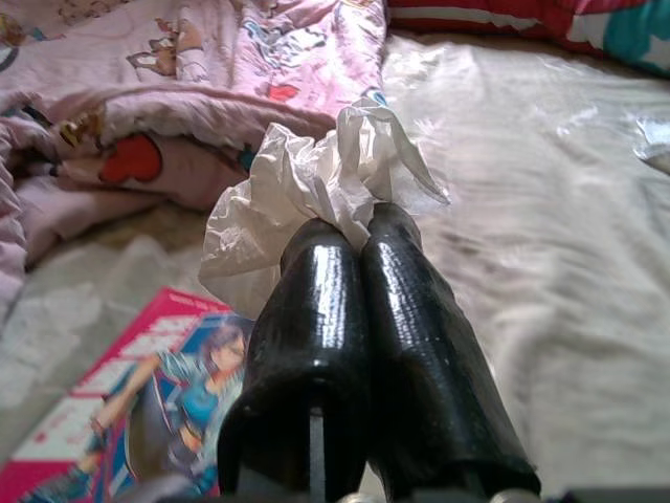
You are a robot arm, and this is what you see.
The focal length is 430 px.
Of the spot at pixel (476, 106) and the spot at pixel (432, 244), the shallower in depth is the spot at pixel (432, 244).
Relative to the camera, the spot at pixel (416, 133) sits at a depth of 21.7 inches.
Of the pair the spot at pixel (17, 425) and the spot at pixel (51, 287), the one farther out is the spot at pixel (51, 287).
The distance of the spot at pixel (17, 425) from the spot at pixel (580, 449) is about 13.9 inches.
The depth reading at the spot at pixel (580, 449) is 10.1 inches.
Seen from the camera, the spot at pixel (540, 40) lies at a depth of 31.9 inches.
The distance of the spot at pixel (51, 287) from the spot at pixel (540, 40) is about 35.7 inches.
